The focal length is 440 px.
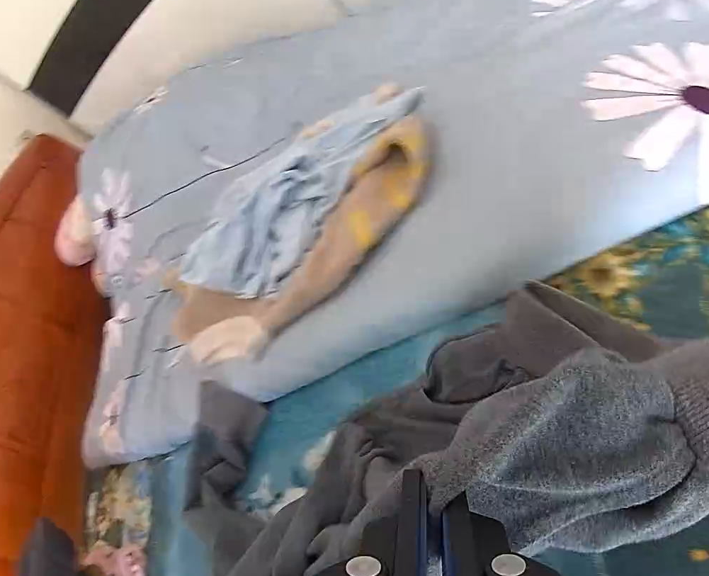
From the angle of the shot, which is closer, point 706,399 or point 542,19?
point 706,399

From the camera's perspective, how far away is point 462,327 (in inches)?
15.21

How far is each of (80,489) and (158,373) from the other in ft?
1.892

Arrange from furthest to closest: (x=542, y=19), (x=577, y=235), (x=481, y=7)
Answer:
(x=481, y=7)
(x=542, y=19)
(x=577, y=235)

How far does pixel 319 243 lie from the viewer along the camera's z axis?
0.492m

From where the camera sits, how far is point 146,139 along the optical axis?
901mm

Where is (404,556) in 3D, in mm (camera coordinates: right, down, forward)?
(9, 53, 74)

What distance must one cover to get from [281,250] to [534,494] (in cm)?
46.9

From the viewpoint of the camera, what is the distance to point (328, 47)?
3.259ft

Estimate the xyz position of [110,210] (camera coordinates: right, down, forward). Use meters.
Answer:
(-0.584, -0.206, 0.914)

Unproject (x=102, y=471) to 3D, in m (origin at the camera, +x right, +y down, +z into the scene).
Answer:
(-0.617, 0.390, 0.840)

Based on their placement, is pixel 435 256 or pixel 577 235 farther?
pixel 435 256

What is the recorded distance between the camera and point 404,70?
2.240 feet

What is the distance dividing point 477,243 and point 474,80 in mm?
264

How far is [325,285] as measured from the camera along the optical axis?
445 mm

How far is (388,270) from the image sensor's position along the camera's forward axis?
427 mm

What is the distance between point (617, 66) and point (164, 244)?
82.5 centimetres

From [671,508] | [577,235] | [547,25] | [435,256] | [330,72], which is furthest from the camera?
[330,72]

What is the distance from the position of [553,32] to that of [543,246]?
33.8cm

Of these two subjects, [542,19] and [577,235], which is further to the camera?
[542,19]

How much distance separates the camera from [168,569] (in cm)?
53.1

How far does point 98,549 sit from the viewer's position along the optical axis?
72.9 cm

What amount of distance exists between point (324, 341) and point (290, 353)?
0.154 feet
